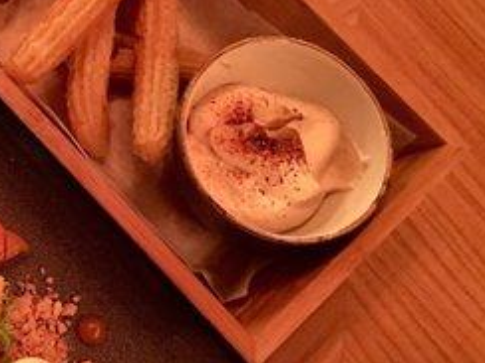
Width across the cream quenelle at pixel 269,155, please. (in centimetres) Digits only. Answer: 7.0
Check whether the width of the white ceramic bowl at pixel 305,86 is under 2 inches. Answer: no
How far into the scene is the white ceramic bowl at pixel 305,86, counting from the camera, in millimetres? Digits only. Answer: 586
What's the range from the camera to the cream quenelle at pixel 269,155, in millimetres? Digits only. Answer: 563
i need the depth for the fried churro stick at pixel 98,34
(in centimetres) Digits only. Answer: 59.1
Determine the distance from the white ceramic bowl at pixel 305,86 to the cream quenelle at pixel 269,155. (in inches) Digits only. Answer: 1.6
